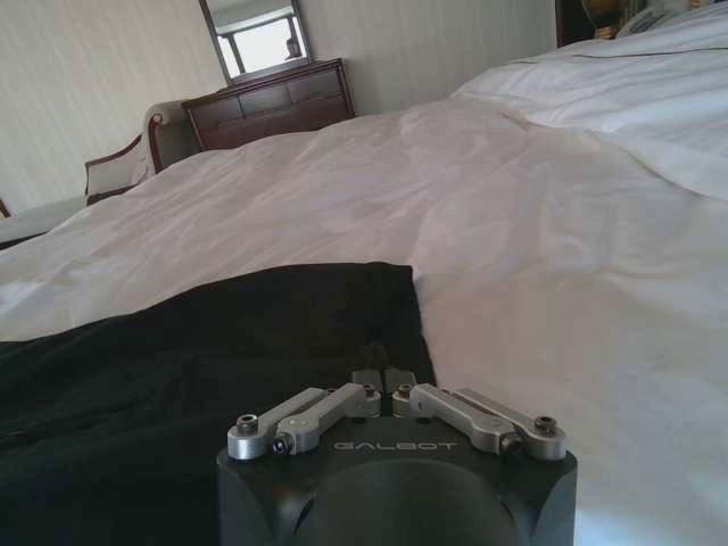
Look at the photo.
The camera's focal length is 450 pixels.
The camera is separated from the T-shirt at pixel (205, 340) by 36.9cm.
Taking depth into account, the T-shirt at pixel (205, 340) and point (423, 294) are 18.6cm apart.
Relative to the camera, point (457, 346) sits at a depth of 29.9cm.
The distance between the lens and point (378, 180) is 73.5cm.
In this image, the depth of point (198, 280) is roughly 52.7cm.
